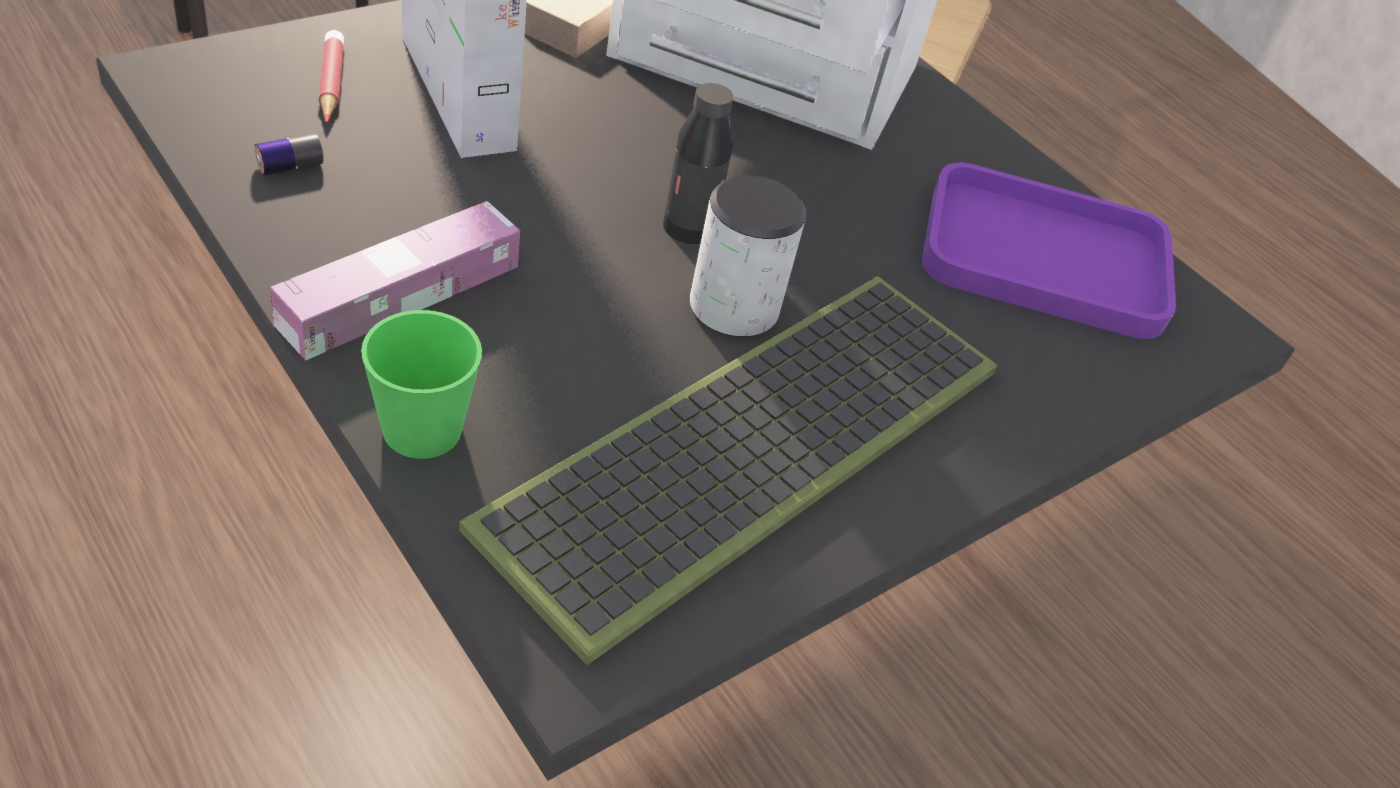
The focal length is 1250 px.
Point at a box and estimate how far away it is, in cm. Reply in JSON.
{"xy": [393, 278], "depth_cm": 92.9}
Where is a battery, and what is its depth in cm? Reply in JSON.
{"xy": [289, 154], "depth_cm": 103.9}
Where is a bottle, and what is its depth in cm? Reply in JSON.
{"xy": [699, 162], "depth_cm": 101.4}
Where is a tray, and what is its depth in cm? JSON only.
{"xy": [1051, 250], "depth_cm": 114.5}
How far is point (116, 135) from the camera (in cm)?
242.0
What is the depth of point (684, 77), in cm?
122.8
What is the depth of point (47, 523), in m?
1.803
